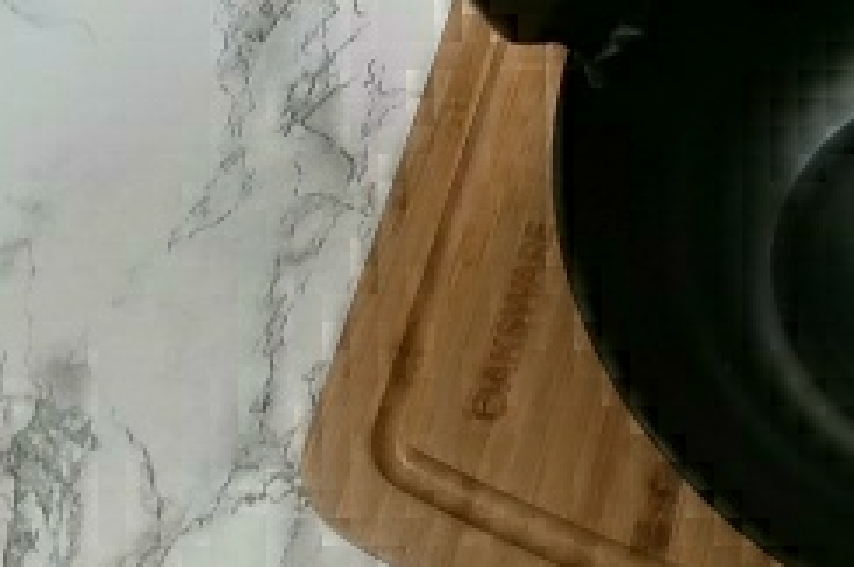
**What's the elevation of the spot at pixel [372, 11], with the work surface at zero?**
It's 0.000 meters up.

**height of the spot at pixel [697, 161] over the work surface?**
Its height is 0.041 meters.

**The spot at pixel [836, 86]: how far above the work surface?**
Its height is 0.028 meters.

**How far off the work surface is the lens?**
It's 0.251 meters up.

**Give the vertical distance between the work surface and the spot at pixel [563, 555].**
Its height is 0.018 meters.

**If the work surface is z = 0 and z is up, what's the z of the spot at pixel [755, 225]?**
It's 0.024 meters up.

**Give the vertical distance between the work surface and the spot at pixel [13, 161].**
It's 0.000 meters up.

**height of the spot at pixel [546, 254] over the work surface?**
It's 0.018 meters up.

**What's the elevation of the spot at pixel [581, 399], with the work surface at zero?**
It's 0.018 meters up.

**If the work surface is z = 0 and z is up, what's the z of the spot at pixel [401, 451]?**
Its height is 0.019 meters.

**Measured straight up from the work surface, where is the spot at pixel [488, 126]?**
It's 0.019 meters up.

